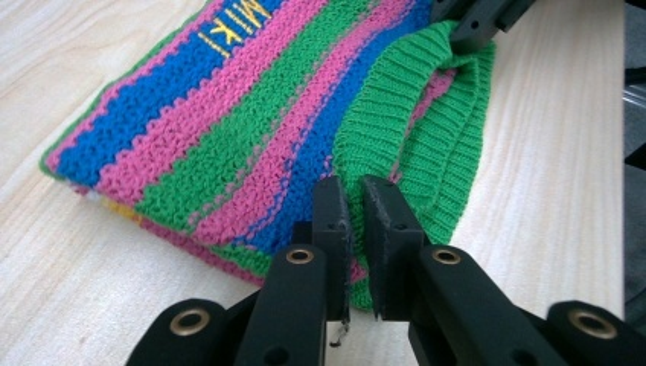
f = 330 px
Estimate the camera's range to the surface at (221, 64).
about 10.8 cm
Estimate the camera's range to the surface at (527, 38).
about 18.2 cm
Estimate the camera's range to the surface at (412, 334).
about 7.3 cm
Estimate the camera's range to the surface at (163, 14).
about 16.3 cm
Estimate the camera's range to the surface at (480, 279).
about 6.2 cm
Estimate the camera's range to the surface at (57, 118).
about 13.4 cm
